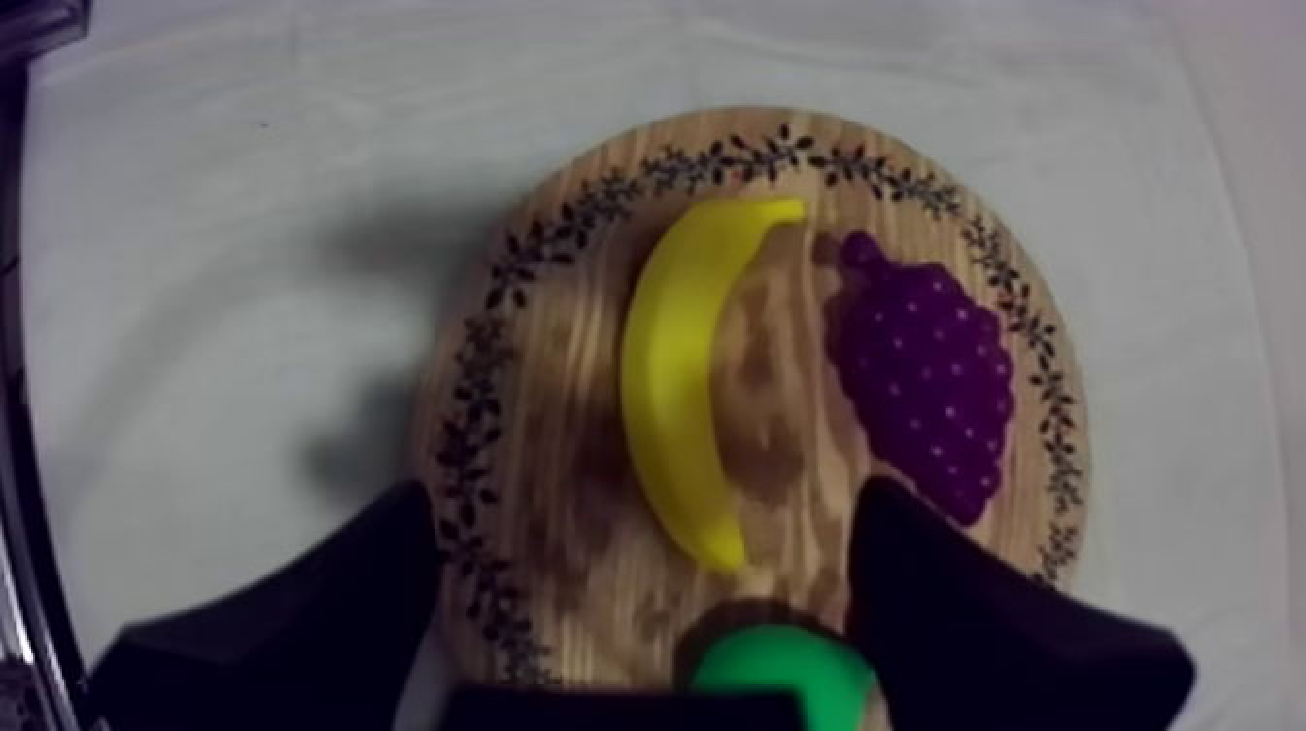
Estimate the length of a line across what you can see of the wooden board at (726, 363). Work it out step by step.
True size: about 20.1 cm
Opposite edges: (666, 122), (787, 605)
Apparent size = sqrt((787 - 666)^2 + (605 - 122)^2) = 498 px
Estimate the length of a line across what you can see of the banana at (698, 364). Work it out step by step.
True size: about 12.6 cm
Opposite edges: (670, 534), (726, 200)
Apparent size = sqrt((726 - 670)^2 + (534 - 200)^2) = 339 px
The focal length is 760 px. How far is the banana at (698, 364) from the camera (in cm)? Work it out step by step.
Depth = focal length * true size / apparent size = 760 * 12.6 / 339 = 28.2 cm
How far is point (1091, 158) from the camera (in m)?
0.364
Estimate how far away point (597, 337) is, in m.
0.284
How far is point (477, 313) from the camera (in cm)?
26.8
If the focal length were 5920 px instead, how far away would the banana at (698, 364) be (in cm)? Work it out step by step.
Depth = focal length * true size / apparent size = 5920 * 12.6 / 339 = 220.0 cm
